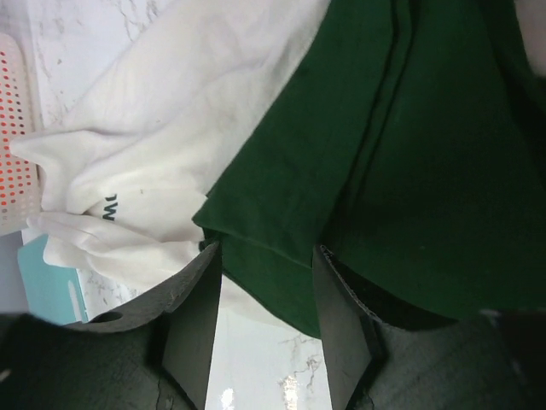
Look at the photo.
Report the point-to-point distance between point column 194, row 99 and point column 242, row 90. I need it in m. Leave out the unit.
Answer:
0.044
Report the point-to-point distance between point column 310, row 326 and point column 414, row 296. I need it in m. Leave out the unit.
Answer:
0.068
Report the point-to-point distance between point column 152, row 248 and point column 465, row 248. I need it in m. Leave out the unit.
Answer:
0.239
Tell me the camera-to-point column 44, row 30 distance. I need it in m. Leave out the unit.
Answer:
0.448
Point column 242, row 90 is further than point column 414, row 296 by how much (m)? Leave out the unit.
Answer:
0.054
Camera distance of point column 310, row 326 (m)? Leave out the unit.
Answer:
0.203
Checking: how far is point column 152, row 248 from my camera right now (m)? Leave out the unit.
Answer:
0.291
